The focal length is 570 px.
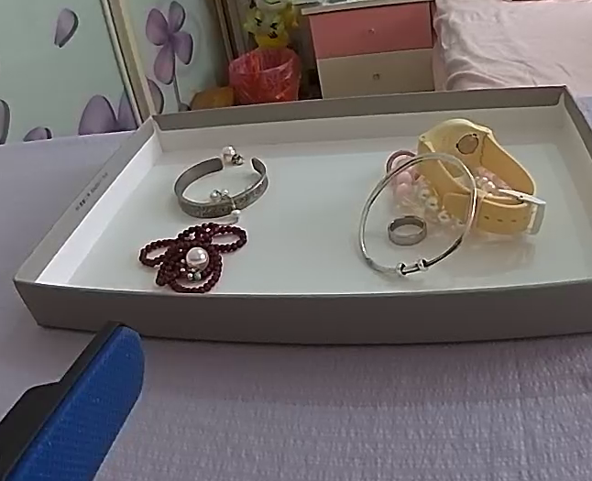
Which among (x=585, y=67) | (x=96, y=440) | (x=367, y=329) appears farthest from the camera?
(x=585, y=67)

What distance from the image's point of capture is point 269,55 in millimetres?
2067

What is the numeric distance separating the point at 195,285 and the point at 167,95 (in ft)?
5.18

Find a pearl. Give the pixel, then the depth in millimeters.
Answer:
(192, 256), 319 millimeters

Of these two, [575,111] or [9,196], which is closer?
[575,111]

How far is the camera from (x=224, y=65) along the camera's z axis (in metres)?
2.30

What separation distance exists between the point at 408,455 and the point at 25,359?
0.21 meters

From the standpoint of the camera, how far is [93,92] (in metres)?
1.41

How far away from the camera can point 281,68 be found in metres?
1.92

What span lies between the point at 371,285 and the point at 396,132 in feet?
0.51

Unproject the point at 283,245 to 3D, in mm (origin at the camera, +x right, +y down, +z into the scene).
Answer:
(-7, 3, 330)

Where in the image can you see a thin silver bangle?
[419, 220]

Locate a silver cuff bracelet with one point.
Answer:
[222,188]

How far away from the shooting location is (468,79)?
120.8 cm

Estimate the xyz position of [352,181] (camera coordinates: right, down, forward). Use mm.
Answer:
(37, -38, 368)

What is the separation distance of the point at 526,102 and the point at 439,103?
64mm

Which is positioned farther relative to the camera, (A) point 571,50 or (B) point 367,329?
(A) point 571,50

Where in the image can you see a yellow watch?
(481, 169)

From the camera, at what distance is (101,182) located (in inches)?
14.97

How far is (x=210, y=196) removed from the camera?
38.0 cm

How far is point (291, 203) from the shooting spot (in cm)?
36.3
